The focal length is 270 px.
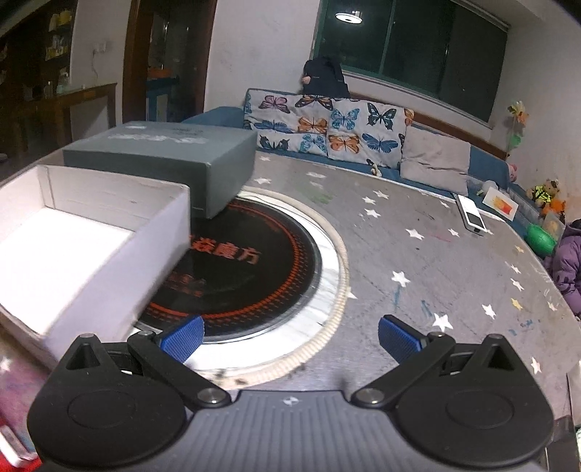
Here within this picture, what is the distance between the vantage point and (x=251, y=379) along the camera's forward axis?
165 mm

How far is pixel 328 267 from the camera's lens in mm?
279

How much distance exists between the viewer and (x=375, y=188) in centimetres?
48.0

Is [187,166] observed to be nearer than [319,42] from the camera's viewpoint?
Yes

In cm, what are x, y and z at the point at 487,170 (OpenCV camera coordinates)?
(160.9, -66.5, 171.1)

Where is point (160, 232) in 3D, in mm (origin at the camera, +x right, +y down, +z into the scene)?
(-101, -15, 195)

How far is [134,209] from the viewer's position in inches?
9.86

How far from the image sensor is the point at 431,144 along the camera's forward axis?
163.8 cm

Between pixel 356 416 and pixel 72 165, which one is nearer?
pixel 356 416

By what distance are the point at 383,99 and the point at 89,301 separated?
8.762 feet

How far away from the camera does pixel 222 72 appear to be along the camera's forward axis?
5.604 feet

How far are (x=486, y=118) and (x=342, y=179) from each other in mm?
2972

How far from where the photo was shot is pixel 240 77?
1732 mm

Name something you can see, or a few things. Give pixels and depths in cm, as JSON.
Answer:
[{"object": "open white box", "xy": [73, 247], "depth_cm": 22.4}, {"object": "card", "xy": [502, 204], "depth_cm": 155.4}, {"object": "grey star-patterned table cover", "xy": [417, 261], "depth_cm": 30.5}, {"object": "closed dark grey box", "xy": [163, 159], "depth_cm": 27.7}, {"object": "round black cooktop", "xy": [247, 261], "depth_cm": 26.7}]

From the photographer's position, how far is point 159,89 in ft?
8.413

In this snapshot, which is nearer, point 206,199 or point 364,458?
point 364,458

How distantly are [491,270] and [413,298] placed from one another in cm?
18.9

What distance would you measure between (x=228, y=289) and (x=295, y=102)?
1.724 meters
